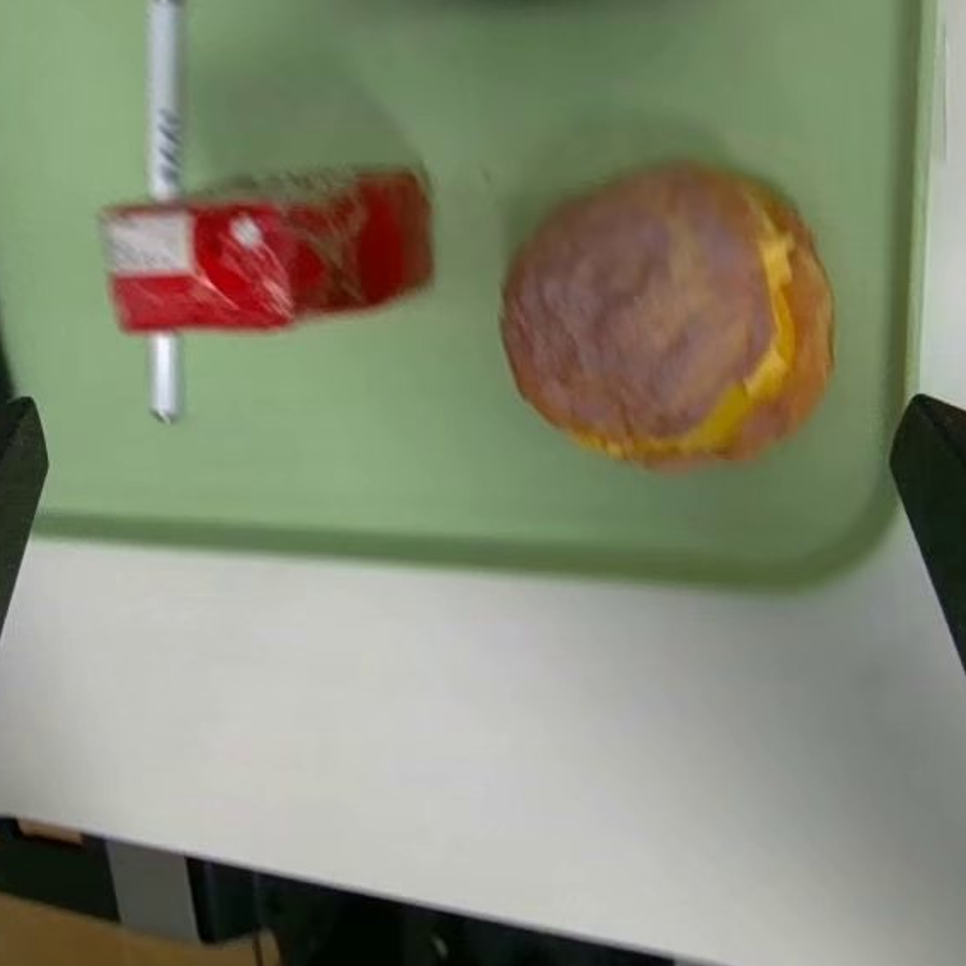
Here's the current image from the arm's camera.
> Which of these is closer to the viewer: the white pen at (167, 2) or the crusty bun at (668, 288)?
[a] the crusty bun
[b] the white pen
[a]
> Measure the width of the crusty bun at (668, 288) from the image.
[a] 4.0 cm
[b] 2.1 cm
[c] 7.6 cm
[c]
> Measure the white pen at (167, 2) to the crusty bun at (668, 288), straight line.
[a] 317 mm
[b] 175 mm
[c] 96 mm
[b]
